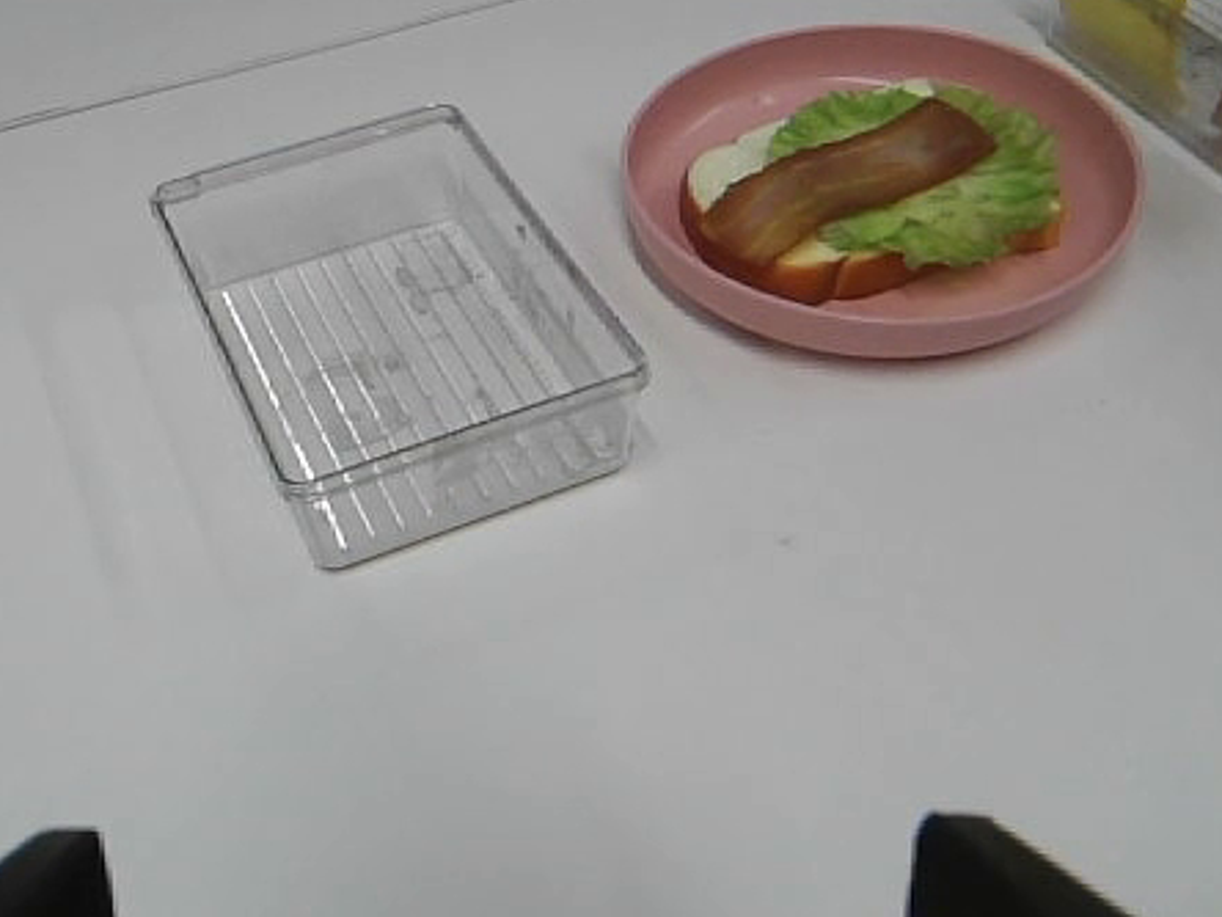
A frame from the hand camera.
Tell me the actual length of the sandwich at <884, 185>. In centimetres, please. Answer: about 15.4 centimetres
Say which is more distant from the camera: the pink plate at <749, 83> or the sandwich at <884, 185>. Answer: the pink plate
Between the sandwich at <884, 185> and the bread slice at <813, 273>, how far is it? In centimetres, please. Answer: about 5.0 centimetres
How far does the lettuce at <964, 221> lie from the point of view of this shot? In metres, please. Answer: about 0.539 metres
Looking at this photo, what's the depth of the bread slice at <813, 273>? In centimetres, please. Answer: about 53.3 centimetres
